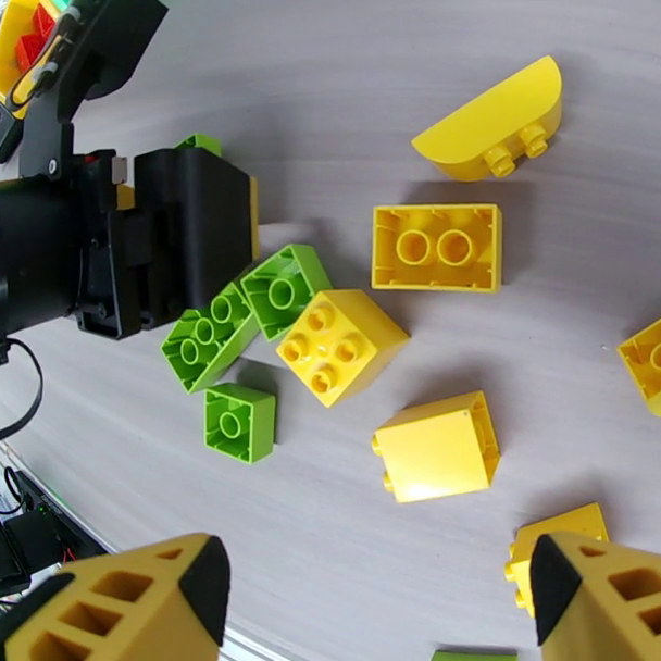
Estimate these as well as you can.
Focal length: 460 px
If I drag the yellow square brick seen at (585,520) straight away from the yellow block seen at (437,448), which way does it move in the image, left or right?
Right.

Turned a quarter turn counterclockwise, would the yellow square brick seen at (585,520) sit above the yellow block seen at (437,448) in the picture?
Yes.

If the yellow lego seen at (512,120) were pushed sideways toward the image's middle, would it go left or right?
Left.

If you slide a sheet of paper down over the printed photo from its top edge, which of the yellow square brick seen at (585,520) or the yellow lego seen at (512,120) gets hidden first?
The yellow lego.

